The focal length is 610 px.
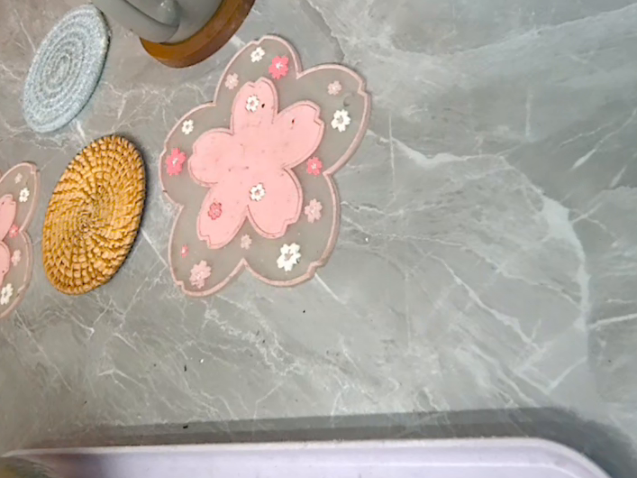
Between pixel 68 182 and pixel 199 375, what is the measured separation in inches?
7.71

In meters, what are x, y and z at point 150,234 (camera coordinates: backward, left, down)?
(-0.395, 0.110, -0.004)

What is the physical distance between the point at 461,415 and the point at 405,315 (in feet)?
0.15

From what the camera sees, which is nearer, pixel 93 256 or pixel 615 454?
pixel 615 454

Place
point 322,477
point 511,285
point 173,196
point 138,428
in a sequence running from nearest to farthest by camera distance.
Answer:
point 511,285 < point 322,477 < point 138,428 < point 173,196

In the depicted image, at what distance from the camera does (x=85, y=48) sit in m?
0.48

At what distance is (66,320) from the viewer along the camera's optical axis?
0.42 meters

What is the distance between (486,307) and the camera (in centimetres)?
26.4

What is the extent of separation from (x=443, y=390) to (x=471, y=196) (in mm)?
82

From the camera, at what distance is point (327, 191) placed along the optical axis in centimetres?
32.3

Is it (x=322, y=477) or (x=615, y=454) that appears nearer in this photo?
(x=615, y=454)

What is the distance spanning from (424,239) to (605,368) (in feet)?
0.30

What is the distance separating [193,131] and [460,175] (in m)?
0.19

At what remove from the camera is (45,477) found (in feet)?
1.05

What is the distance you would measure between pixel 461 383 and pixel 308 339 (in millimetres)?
81

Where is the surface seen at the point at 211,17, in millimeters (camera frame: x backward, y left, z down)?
(-399, 73, -141)

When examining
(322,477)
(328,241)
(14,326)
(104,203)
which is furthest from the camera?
(14,326)

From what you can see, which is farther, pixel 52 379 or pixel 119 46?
pixel 119 46

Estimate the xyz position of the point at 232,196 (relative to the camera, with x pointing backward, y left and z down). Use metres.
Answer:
(-0.360, 0.051, -0.026)

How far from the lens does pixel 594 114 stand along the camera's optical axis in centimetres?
25.7

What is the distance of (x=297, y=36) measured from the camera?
0.37 meters

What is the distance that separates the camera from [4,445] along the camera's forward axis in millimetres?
421

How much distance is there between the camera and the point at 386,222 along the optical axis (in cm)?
30.0
